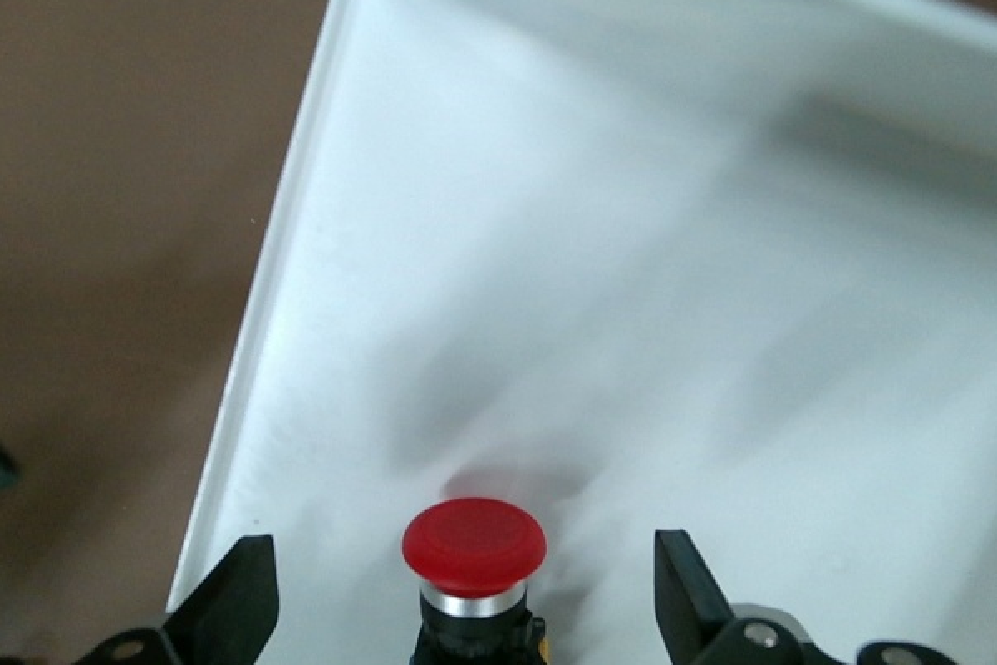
<question>Find the gripper displacement, left-right and up-down in the camera view, that aligns it with the red-capped button near 472,547. (in inches) Answer in a sentence.</question>
<answer>Jog 0.1 inches to the right and 0.2 inches down.</answer>
<question>how much further does the gripper need to advance to be level with the red-capped button near 472,547
(in inches) Tell me briefly.</question>
<answer>About 0.3 inches, forward only.</answer>
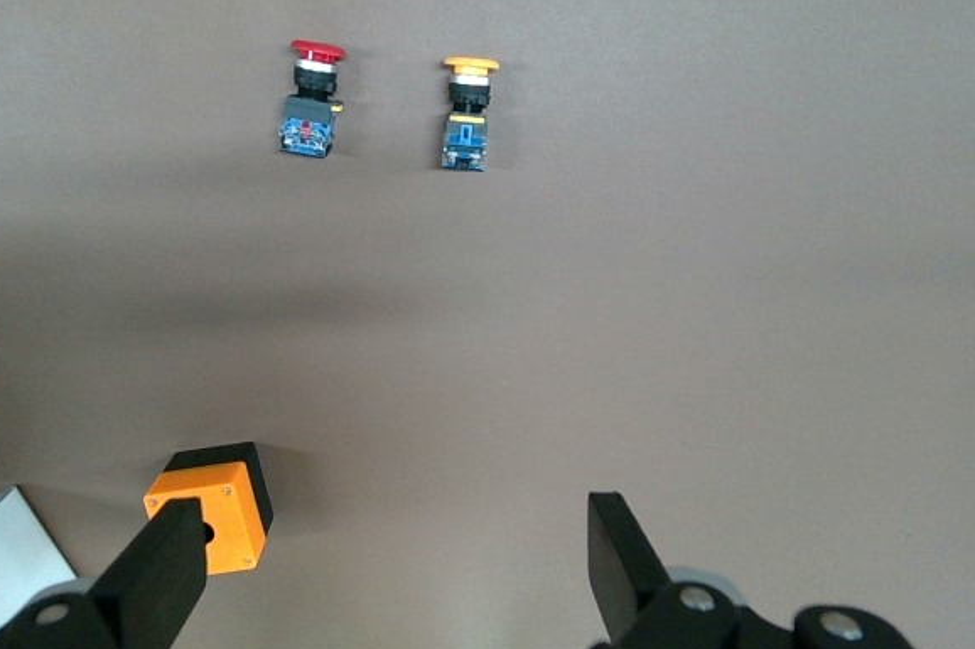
<question>Find the gripper displacement, left-right and up-down in the camera view, that aligns it with the red-capped button near 312,51. (in inches) Answer in a sentence.</question>
<answer>Jog 2.8 inches to the left and 6.9 inches up.</answer>
<question>how much further does the gripper need to advance to be level with the red-capped button near 312,51
(in inches) Tell me briefly.</question>
<answer>About 11.9 inches, forward only.</answer>
